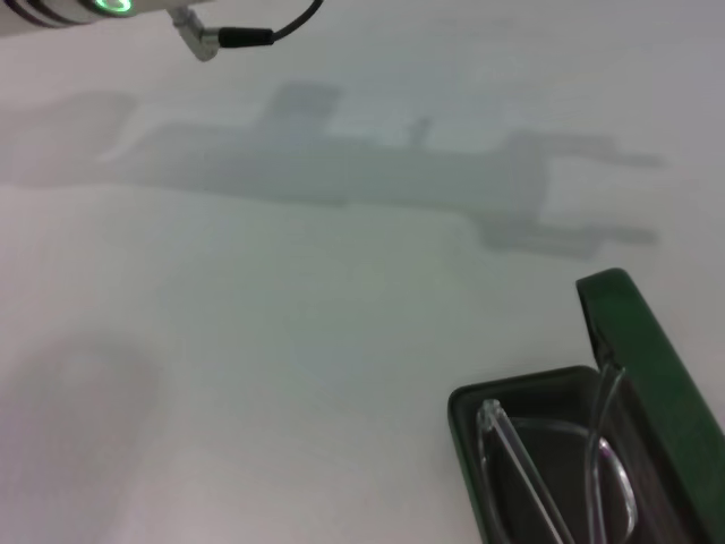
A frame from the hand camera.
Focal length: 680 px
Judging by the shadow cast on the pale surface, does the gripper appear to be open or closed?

The gripper appears to be open, as its shadow shows two separated fingers.

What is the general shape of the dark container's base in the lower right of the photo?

The base of the container is roughly rectangular with rounded corners.

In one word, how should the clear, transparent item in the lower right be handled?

Gently

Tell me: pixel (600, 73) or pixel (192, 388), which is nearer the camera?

pixel (192, 388)

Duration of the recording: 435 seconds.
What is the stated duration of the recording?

435 seconds

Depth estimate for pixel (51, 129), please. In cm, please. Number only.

44.6

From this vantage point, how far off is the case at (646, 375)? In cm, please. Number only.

21.9

